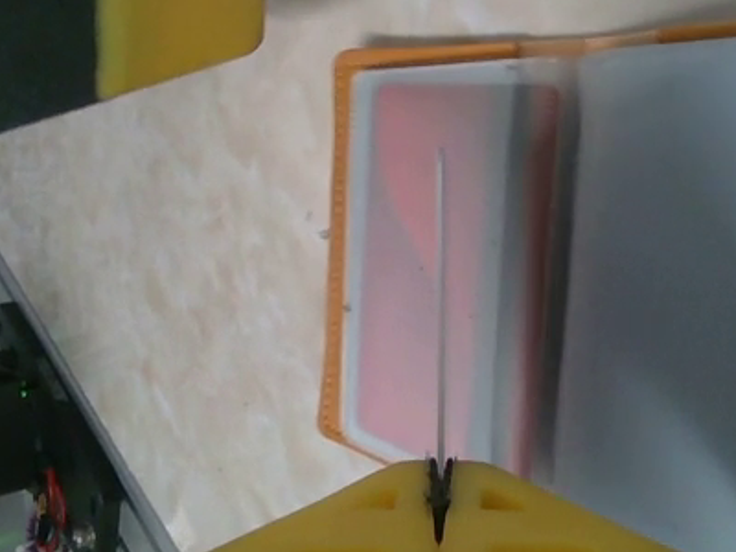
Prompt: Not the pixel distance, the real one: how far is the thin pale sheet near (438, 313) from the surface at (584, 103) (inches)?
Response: 2.4 inches

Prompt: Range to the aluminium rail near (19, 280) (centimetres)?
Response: 48.9 centimetres

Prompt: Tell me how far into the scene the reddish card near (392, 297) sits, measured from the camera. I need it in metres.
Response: 0.177 metres

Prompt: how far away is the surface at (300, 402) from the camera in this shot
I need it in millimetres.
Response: 233 millimetres

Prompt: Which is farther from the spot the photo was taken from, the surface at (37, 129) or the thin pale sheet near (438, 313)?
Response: The surface at (37, 129)

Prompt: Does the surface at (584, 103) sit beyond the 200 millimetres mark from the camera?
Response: No

